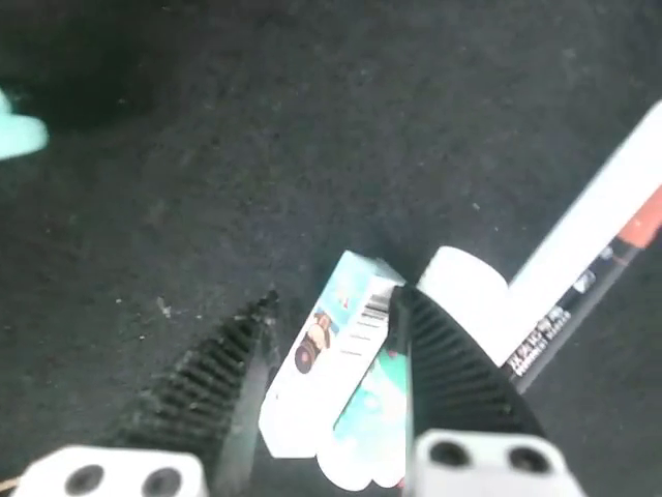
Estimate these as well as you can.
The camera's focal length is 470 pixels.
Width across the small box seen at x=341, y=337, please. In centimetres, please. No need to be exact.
about 2 cm

